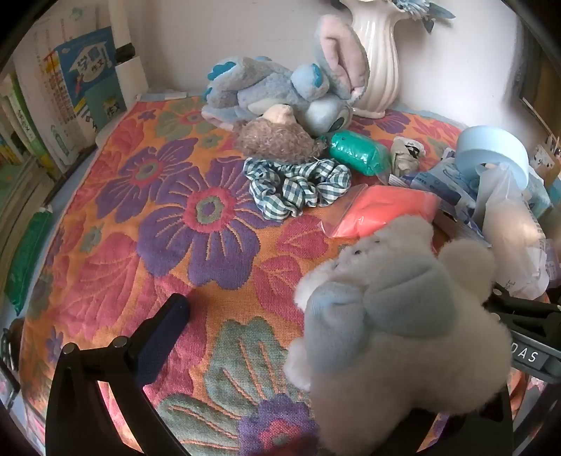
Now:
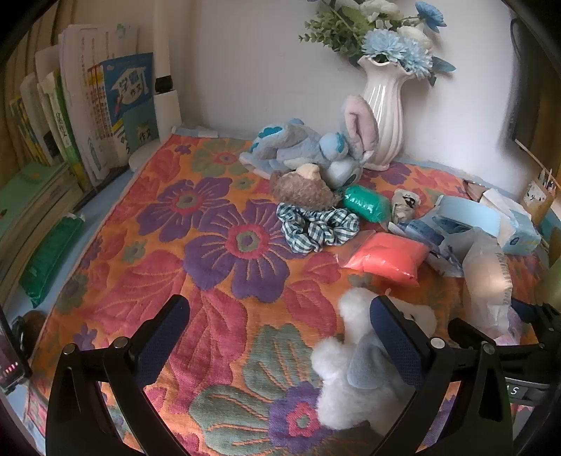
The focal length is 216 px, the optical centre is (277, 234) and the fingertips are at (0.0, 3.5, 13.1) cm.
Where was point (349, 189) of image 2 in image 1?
[336, 135]
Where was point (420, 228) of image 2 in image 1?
[429, 182]
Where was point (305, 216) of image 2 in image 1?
[280, 172]
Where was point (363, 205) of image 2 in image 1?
[355, 155]
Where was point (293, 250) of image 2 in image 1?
[264, 216]
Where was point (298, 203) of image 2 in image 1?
[268, 156]
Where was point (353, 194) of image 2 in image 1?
[342, 141]
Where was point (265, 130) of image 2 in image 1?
[215, 68]
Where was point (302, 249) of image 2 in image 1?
[275, 215]
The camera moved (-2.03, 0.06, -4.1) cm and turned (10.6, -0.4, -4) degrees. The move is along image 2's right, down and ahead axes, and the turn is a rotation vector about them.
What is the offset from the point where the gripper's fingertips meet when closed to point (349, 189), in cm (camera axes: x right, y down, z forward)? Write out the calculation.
Match in image 1: (336, 135)
Lens distortion: too large to triangulate
Estimated depth ≈ 20.3 cm
Right of the camera ≈ 7.1 cm
Down from the camera ≈ -4.5 cm
From the fingertips = (right, down, depth) - fingertips = (7.1, -4.5, 20.3) - (0.0, 3.5, 13.1) = (7.1, -8.0, 7.2) cm
Between the fingers? no
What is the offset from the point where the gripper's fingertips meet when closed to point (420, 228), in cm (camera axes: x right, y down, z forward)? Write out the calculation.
Match in image 1: (429, 182)
Lens distortion: too large to triangulate
Estimated depth ≈ 16.6 cm
Right of the camera ≈ 13.0 cm
Down from the camera ≈ -0.6 cm
From the fingertips = (right, down, depth) - fingertips = (13.0, -0.6, 16.6) - (0.0, 3.5, 13.1) = (13.0, -4.1, 3.5) cm
Between the fingers? no
